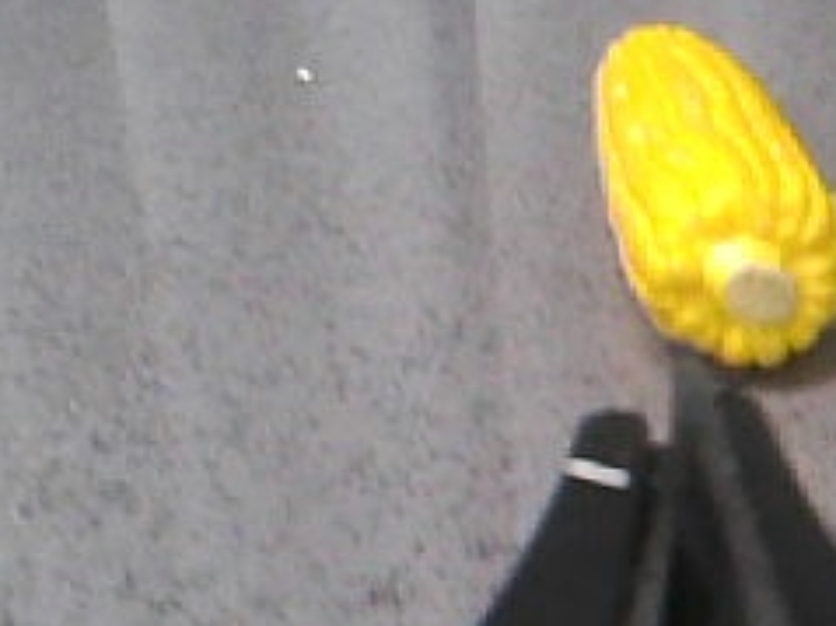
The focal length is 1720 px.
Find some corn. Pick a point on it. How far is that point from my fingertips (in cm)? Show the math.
Where the fingertips would meet: at (690, 536), depth ~ 11.7 cm
Corn: at (722, 211), depth ~ 37.0 cm
Forward = object depth - fingertip depth = 37.0 - 11.7 = 25.3 cm
Right of the fingertips ~ 1.3 cm
Down from the fingertips ~ 0.0 cm
Distance = sqrt(forward**2 + right**2 + down**2) = sqrt(25.3**2 + 1.3**2 + 0.0**2) = 25.3 cm
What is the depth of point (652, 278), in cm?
37.2
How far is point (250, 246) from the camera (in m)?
0.459
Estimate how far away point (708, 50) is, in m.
0.469
